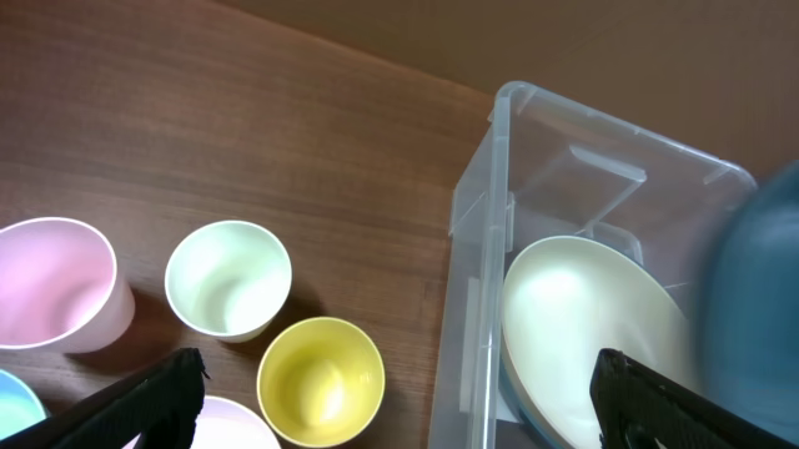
For alignment with the light blue bowl at column 23, row 412, what lateral step should the arm take?
A) left by 9.3 inches
B) right by 9.3 inches
Answer: A
Which way and how far, horizontally and vertically, to line the fingers up with the yellow cup at column 320, row 369?
A) left by 2.5 inches and down by 6.6 inches
B) right by 2.5 inches and down by 6.6 inches
C) right by 2.5 inches and up by 6.6 inches
D) left by 2.5 inches and up by 6.6 inches
Answer: A
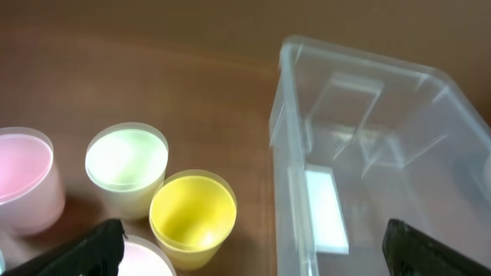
For alignment with the yellow cup at column 192, row 212, what lateral step should the arm take?
A) right by 2.7 inches
B) left by 2.7 inches
Answer: B
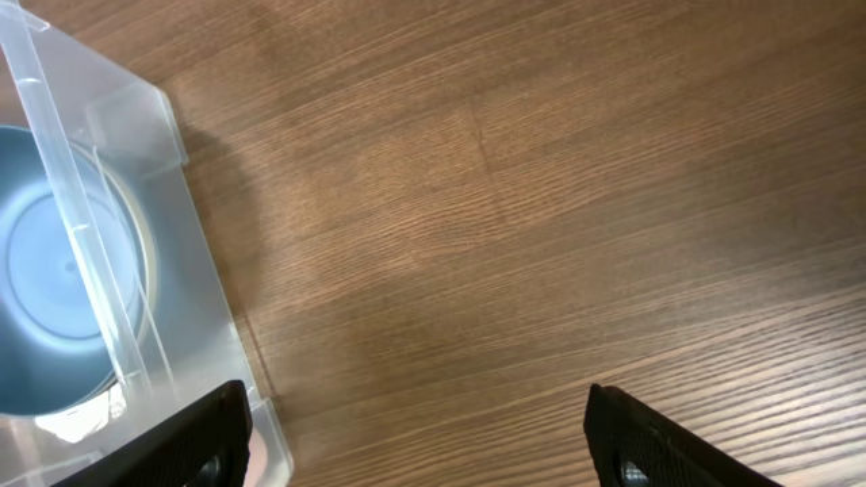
For alignment with the large blue bowl at column 56, row 364, what lateral step should the arm take?
A) right by 11.5 inches
B) left by 11.5 inches
Answer: B
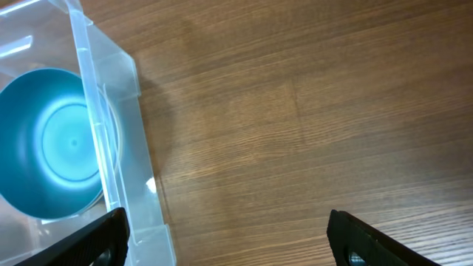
For alignment with the light blue bowl at column 49, row 176, what lateral step should the arm take?
A) right by 11.1 inches
B) left by 11.1 inches
Answer: B
